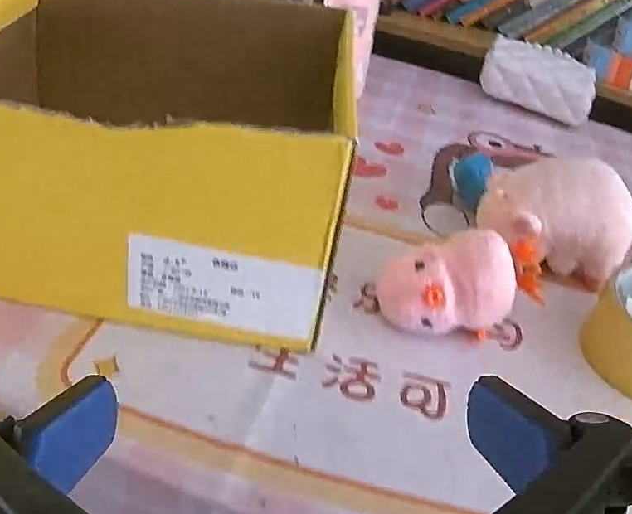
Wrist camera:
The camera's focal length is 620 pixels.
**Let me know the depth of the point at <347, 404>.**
about 28.1 cm

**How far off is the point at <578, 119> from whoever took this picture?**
about 60.5 cm

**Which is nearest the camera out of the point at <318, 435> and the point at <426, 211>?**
the point at <318, 435>

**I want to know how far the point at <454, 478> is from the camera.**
about 25.5 cm

